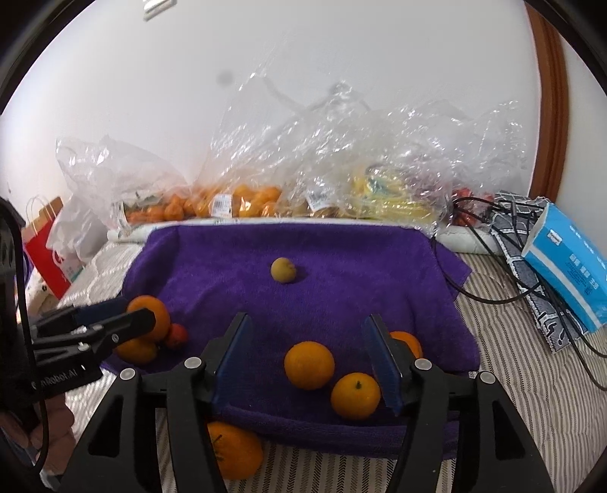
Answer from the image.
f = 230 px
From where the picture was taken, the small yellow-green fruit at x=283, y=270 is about 232 mm away.
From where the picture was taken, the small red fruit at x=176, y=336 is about 173 mm away.
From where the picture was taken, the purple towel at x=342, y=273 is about 240 mm away.
